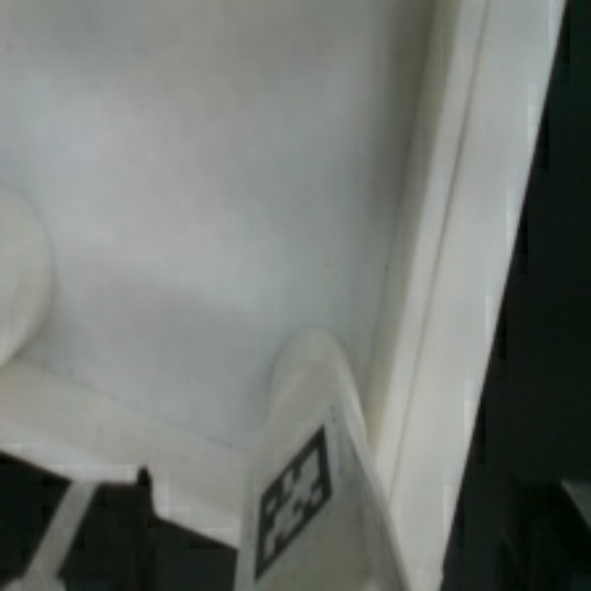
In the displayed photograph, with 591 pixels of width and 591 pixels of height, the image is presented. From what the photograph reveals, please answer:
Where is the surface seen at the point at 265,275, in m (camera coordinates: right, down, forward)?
(-0.013, -0.003, 0.153)

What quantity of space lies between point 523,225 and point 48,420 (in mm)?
171

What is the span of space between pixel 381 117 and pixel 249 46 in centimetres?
4.7

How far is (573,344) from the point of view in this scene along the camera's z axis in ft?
0.525

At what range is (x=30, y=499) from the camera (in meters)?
0.167

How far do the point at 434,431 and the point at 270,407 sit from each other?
0.185 feet

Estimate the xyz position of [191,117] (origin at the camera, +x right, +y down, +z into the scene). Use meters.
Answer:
(-0.038, -0.034, 0.144)

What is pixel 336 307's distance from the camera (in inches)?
6.08

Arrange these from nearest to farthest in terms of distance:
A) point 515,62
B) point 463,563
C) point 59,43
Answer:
point 515,62, point 59,43, point 463,563

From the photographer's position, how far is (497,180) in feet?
0.402

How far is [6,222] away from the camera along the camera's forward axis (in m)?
0.142

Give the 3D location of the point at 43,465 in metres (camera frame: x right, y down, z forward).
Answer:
(-0.083, 0.032, 0.136)

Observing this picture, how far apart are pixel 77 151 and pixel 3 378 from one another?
0.173 ft

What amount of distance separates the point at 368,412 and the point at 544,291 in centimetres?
7.2

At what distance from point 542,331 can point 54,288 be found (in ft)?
0.597

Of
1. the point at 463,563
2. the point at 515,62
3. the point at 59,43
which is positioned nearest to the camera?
the point at 515,62

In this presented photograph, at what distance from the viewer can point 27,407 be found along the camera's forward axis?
0.142m

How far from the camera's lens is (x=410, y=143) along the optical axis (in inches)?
5.74

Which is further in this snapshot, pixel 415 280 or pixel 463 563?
pixel 463 563

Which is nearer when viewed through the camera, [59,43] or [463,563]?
[59,43]

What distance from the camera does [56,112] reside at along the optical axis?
0.144 meters

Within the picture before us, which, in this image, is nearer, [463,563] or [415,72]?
[415,72]

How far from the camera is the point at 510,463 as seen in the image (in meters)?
0.166
